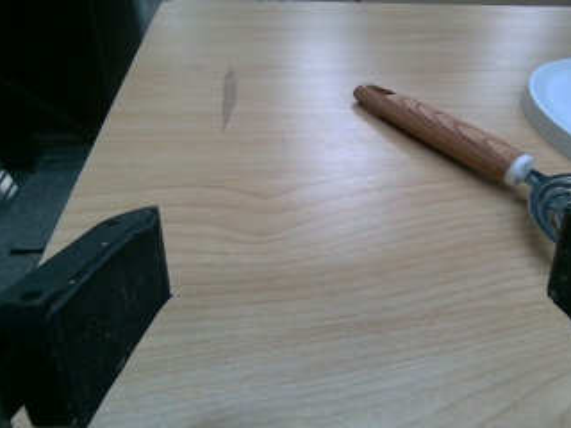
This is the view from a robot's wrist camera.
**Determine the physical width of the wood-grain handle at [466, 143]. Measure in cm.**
1.9 cm

